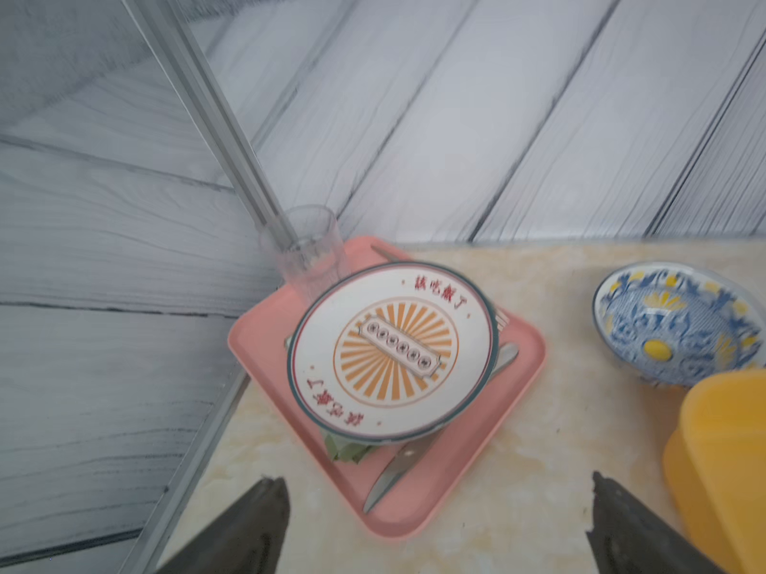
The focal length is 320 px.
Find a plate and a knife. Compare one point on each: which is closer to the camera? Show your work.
Plate: at (392, 349), depth ~ 30.3 cm
Knife: at (395, 476), depth ~ 24.6 cm
Comparison: 24.6 < 30.3
Closer: knife
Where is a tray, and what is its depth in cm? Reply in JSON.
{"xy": [257, 344], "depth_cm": 35.5}
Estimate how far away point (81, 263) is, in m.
0.273
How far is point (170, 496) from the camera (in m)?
0.293
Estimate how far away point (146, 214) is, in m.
0.318
